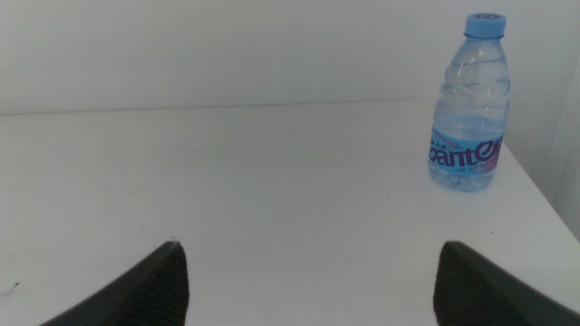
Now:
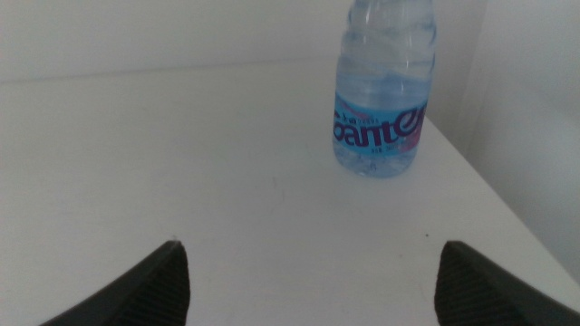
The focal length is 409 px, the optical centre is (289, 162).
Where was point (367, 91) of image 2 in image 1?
[455, 126]
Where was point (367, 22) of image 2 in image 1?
[458, 78]
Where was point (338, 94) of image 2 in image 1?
[434, 127]
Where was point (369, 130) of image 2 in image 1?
[455, 154]
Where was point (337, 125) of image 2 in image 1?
[432, 150]
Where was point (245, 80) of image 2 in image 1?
[361, 113]
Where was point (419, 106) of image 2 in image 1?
[495, 139]
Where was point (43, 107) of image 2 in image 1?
[219, 124]
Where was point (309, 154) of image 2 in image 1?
[408, 171]
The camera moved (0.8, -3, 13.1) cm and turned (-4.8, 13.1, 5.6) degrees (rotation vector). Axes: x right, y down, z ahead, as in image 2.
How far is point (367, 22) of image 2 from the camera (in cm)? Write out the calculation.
Match in image 1: (458, 78)
Lens distortion: small
Without the rotation = (458, 78) rotated by (4.8, -13.1, -5.6) degrees = (349, 37)
Disparity in x = 349 - 367 = -18 px
Pixels from centre = 349 - 289 = 60 px
Depth = (focal length * move right - pixels from centre * move ahead) / disparity = (409 * 0.8 - 60 * 13.1) / (-18) = (327.2 - 786) / (-18) = -458.8 / (-18) = 25.5 cm
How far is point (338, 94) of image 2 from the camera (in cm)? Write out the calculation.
Match in image 1: (434, 127)
Lens distortion: small
Without the rotation = (434, 127) rotated by (4.8, -13.1, -5.6) degrees = (331, 86)
Disparity in y = 86 - 94 = -8 px, too small to triangulate
Depth by eye: about 29.0 cm
